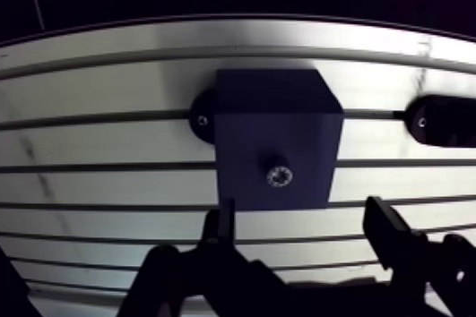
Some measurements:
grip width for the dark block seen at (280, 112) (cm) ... 7
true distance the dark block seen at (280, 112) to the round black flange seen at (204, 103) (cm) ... 8
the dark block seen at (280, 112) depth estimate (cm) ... 19
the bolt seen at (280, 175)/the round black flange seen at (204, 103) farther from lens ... round black flange
